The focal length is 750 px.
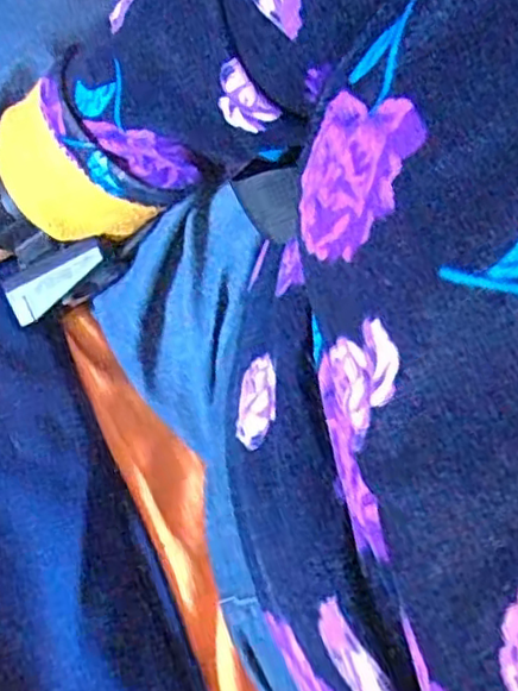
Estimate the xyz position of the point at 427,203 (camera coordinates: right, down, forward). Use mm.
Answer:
(41, -36, 191)

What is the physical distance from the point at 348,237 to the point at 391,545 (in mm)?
82

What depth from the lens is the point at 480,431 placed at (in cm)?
18.5

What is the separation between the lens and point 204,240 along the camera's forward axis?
0.411 meters

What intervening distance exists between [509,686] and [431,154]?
0.120 m

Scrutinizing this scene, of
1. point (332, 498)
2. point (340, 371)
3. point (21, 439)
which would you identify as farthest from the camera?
point (21, 439)

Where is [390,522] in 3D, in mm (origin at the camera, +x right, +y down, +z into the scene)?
(33, 44, 211)

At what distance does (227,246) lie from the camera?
0.401 meters

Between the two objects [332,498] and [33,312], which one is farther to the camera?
[33,312]

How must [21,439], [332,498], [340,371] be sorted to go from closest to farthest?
[340,371] < [332,498] < [21,439]

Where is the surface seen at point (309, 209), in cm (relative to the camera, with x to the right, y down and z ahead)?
(1.6, -4.3, 23.8)

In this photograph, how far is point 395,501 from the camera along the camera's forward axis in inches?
8.17

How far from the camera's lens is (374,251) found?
0.204 m

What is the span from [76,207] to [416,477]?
255 mm

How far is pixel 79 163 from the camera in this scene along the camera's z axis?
352 mm

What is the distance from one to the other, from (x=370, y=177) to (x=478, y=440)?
73 mm

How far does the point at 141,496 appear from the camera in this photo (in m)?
0.419

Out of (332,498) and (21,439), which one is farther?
(21,439)

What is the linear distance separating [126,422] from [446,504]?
27.0 centimetres

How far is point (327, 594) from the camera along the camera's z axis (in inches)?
10.17

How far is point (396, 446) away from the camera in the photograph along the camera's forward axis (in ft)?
0.668

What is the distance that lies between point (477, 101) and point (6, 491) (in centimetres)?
31.0
